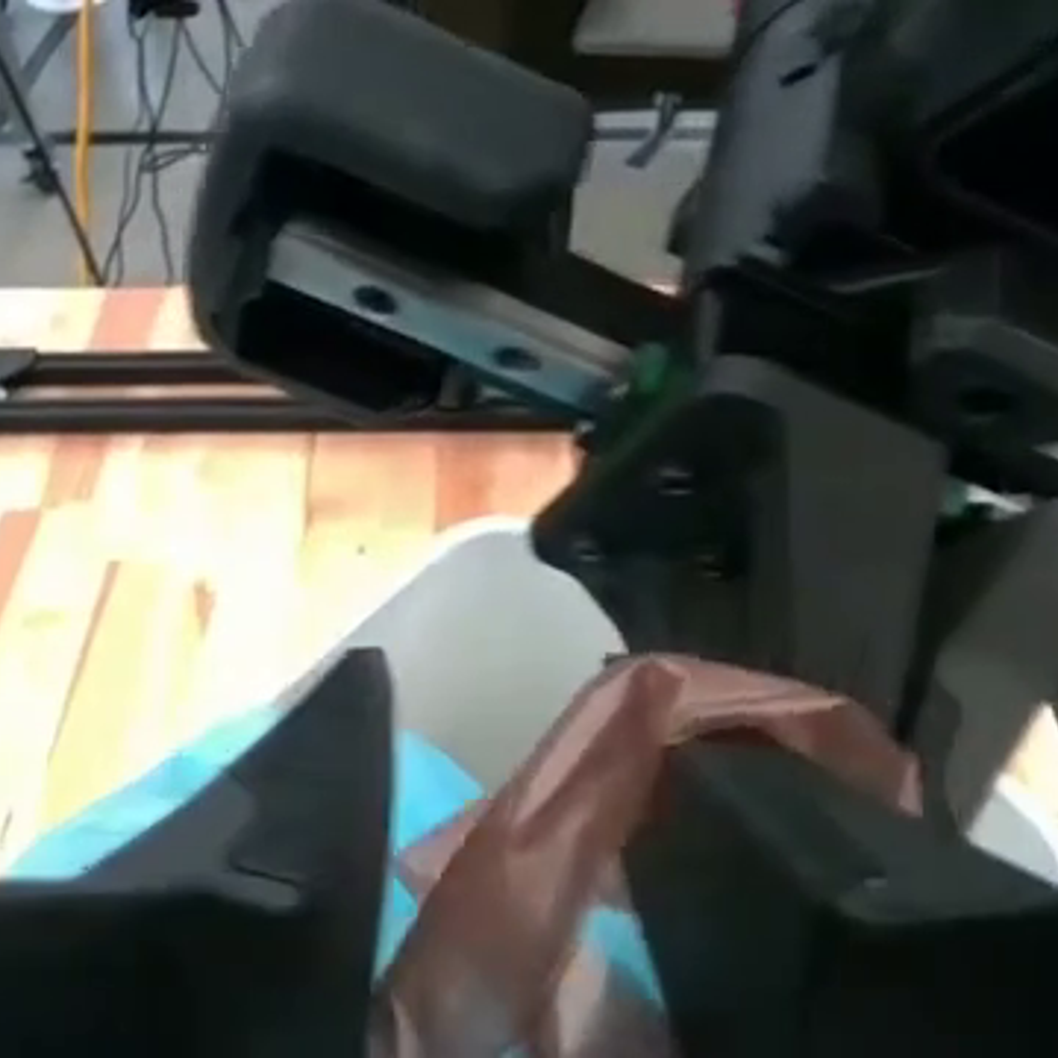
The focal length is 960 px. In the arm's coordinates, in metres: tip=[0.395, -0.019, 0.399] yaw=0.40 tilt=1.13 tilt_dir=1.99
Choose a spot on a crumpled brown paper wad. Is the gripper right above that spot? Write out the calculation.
Crumpled brown paper wad: pixel (636, 771)
Going straight down, the gripper lands: below the image
Error right in the image: about 0.010 m
Error up in the image: about -0.017 m, ignoring height (the point only appears above the landing spot because of the viewpoint)
Image right, in the arm's axes = (cos(yaw), sin(yaw)) = (cos(0.40), sin(0.40)) = (0.921, 0.389)
Image up, in the arm's axes = (-sin(yaw), cos(yaw)) = (-0.389, 0.921)
Move = error right * image right + error up * image up = 0.010 * (0.921, 0.389) + (-0.017) * (-0.389, 0.921) = (0.016, -0.012) m
Target = tip + move = (0.395, -0.019) + (0.016, -0.012) = (0.411, -0.031) m
Length of the move = sqrt(0.016^2 + (-0.012)^2) = 0.02000 m
Lined up (within 0.02 m)? 0.02000 >= 0.02, so no
